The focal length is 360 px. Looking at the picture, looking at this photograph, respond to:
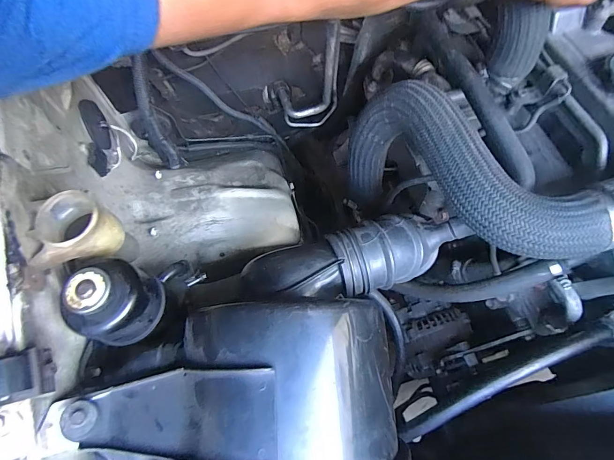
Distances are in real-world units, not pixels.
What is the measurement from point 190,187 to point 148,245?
0.442 ft

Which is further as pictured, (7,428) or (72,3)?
(7,428)

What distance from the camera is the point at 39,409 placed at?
28.7 centimetres

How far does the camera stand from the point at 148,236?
53.0cm

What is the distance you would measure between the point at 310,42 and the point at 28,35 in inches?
19.64

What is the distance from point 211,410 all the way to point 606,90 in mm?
536

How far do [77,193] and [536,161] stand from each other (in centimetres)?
49.7

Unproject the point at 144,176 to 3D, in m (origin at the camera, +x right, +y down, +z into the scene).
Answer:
(-0.278, -0.091, 0.624)

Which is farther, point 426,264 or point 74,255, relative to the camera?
point 426,264

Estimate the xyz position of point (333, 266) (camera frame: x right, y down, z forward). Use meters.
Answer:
(0.026, 0.037, 0.371)

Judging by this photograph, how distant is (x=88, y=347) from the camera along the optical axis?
0.364 meters

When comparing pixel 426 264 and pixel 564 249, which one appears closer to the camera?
pixel 564 249

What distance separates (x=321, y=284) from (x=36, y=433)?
261 millimetres

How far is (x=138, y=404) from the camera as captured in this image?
12.21 inches

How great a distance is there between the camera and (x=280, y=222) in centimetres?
63.8

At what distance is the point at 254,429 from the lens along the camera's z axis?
273 millimetres

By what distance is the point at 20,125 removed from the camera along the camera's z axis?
367 millimetres

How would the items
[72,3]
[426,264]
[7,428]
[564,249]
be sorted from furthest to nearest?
[426,264] > [564,249] > [7,428] > [72,3]

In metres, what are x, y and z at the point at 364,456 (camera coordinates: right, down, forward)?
(0.045, 0.179, 0.288)

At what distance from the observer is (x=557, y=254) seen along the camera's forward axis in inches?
12.56

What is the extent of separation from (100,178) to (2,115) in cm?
17.4

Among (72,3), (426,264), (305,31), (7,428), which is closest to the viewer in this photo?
(72,3)

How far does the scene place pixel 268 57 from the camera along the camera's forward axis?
0.604 metres
